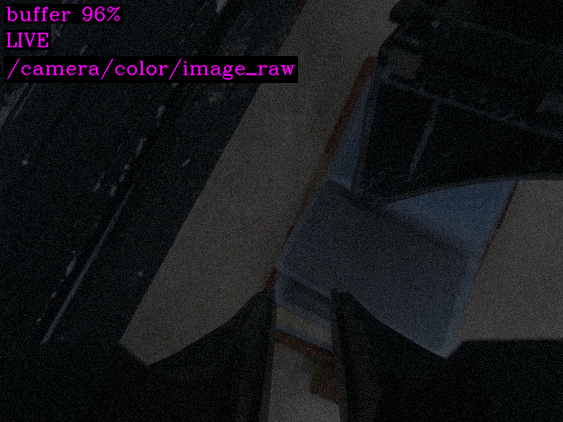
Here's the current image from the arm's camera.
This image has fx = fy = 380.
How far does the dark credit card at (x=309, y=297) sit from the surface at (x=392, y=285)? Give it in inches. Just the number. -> 1.7
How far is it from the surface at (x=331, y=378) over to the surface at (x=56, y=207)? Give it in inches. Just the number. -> 6.5
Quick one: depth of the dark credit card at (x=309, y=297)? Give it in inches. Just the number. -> 7.6
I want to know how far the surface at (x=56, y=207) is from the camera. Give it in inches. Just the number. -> 7.7
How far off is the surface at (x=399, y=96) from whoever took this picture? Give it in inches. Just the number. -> 5.2
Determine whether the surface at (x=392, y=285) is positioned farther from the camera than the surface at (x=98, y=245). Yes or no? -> no
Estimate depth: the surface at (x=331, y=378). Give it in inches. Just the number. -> 7.8
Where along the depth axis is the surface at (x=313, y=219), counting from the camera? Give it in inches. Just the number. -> 7.4
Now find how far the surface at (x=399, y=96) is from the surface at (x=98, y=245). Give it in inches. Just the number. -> 6.8
